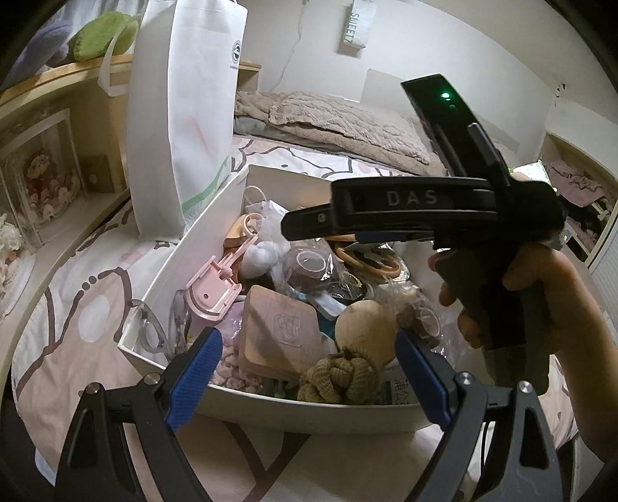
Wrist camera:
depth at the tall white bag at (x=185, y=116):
23.5 cm.
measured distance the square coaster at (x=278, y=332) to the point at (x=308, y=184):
24.6 cm.
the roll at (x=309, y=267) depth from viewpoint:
22.3 cm.
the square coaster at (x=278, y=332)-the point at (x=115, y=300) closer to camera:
The square coaster at (x=278, y=332).
